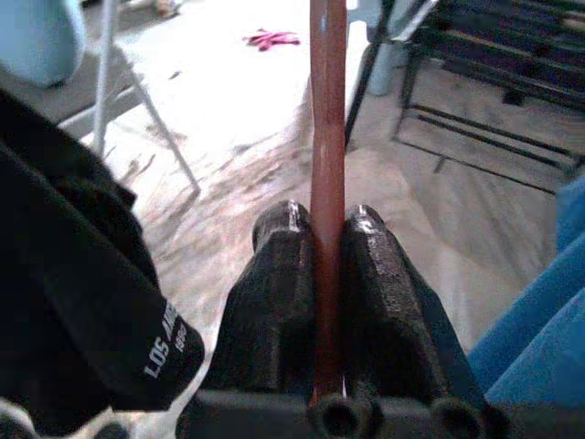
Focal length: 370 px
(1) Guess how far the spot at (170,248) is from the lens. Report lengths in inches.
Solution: The spot at (170,248) sits about 36.9 in away.
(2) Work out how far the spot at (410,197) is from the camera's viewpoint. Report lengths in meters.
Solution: The depth is 1.059 m.
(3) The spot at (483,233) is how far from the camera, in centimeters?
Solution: Approximately 98.8 cm.
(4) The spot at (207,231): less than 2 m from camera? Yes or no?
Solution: Yes
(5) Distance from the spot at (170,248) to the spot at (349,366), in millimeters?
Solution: Somewhere around 929 mm.
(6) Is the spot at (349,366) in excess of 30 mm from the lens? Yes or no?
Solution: Yes
